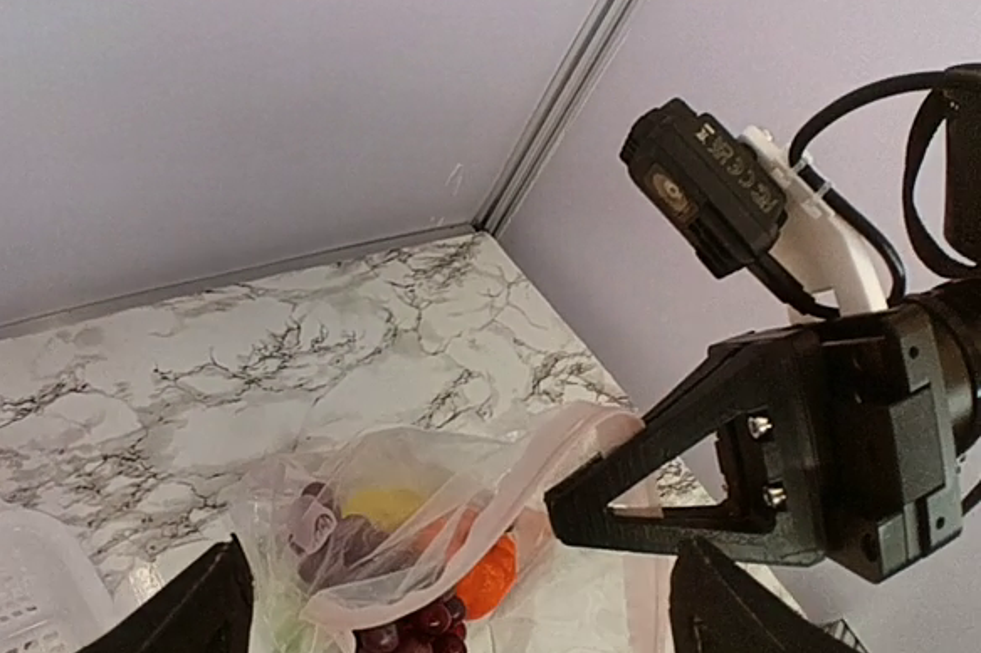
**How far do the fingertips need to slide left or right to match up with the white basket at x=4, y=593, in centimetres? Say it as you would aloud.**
Left by twenty-eight centimetres

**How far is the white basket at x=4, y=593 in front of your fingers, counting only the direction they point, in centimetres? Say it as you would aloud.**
Seven centimetres

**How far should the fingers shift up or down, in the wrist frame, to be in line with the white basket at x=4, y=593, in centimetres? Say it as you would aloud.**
Down by nineteen centimetres

